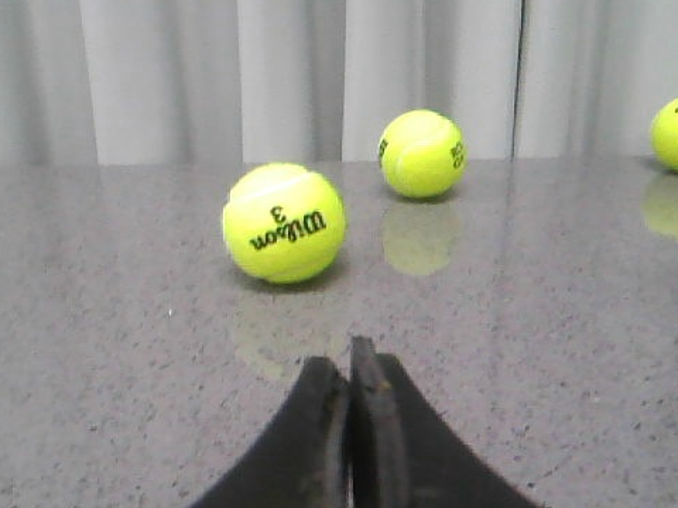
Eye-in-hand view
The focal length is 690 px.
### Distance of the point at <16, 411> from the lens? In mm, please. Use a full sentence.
Relative to the camera, the point at <16, 411> sits at a depth of 295 mm.

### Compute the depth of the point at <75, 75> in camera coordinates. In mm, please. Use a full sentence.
The distance from the camera to the point at <75, 75> is 647 mm.

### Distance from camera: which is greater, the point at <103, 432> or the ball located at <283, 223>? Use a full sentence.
Out of the point at <103, 432> and the ball located at <283, 223>, the one further from the camera is the ball located at <283, 223>.

